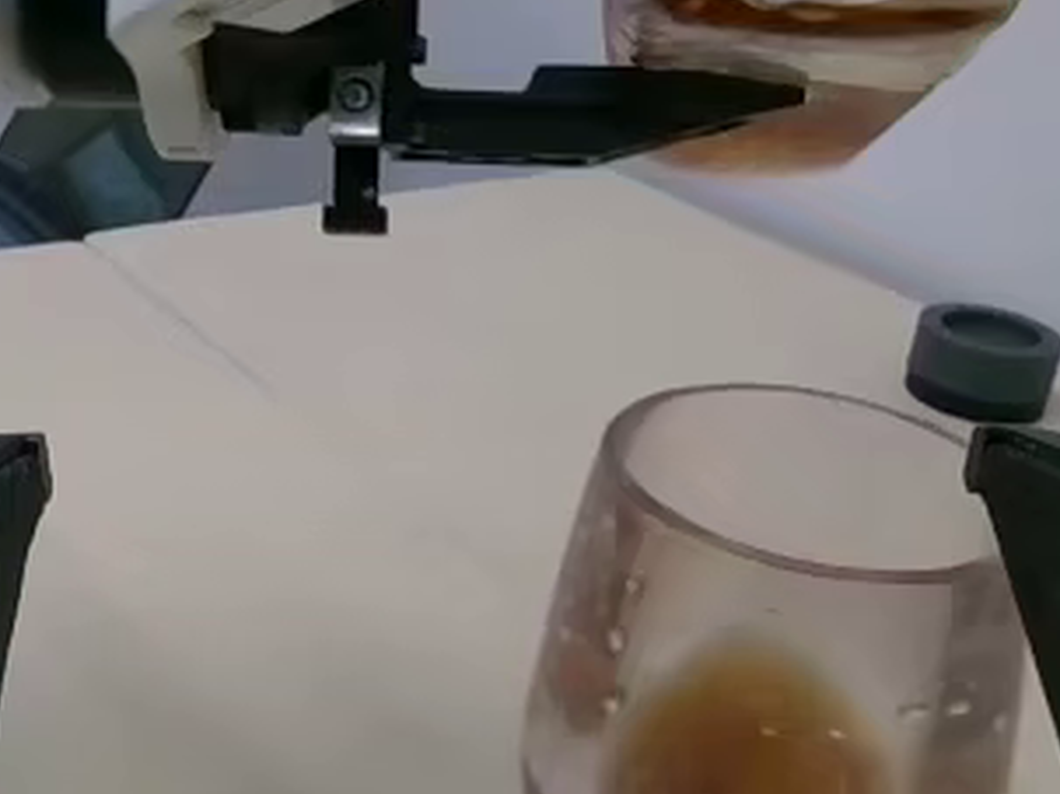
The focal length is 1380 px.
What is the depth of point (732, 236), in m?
0.813
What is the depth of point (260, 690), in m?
0.391
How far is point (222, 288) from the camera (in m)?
0.683
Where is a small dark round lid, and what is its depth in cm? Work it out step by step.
Pixel: (977, 365)
Edge pixels: (915, 345), (1050, 383)
Apparent size = √((1050 − 915)² + (383 − 345)²) = 140 px
Actual size ≈ 6.0 cm
Distance from the camera = focal length × actual size / apparent size = 1380 × 6.0 / 140 = 59.1 cm
